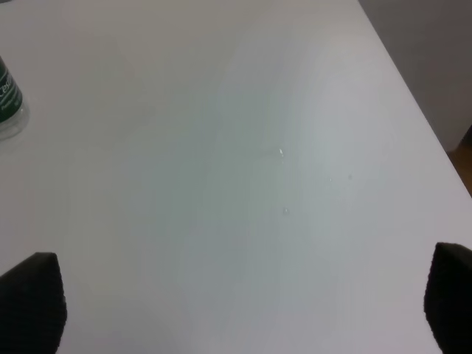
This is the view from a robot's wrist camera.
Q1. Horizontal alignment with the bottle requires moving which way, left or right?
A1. Left

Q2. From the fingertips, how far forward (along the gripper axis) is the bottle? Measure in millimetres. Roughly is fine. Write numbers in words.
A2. Three hundred forty-four millimetres

